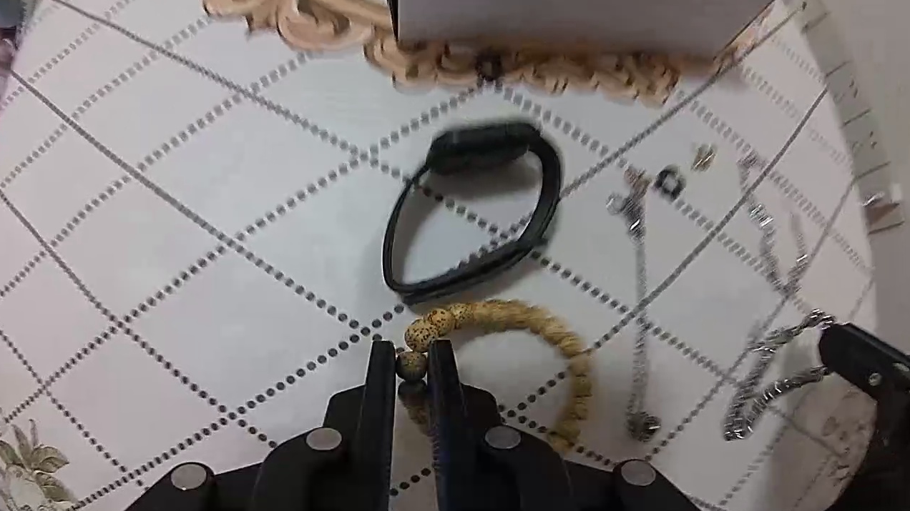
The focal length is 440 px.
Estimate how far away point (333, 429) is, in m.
0.083
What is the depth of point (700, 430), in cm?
15.0
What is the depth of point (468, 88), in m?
0.179
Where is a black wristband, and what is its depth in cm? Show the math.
Pixel: (473, 148)
Endpoints: (415, 303), (530, 123)
Span in pixels = sqrt((530 - 415)**2 + (303 - 123)**2) = 214 px
True span ~ 7.6 cm
Depth = focal length * true span / span in pixels = 440 * 7.6 / 214 = 15.6 cm
